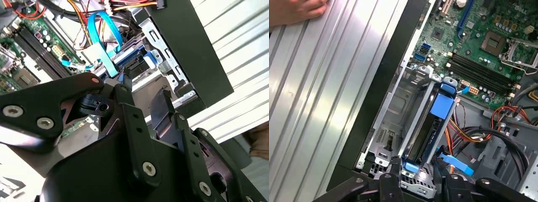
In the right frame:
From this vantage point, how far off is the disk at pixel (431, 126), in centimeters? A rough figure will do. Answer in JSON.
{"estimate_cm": 21}
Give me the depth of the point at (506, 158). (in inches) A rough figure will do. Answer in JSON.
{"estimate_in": 14}
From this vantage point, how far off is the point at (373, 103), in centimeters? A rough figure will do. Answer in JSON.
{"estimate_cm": 18}
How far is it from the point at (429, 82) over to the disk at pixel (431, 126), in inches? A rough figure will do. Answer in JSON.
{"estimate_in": 2}
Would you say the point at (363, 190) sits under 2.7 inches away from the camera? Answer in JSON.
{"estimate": false}
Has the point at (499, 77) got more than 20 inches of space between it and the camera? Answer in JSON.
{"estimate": false}
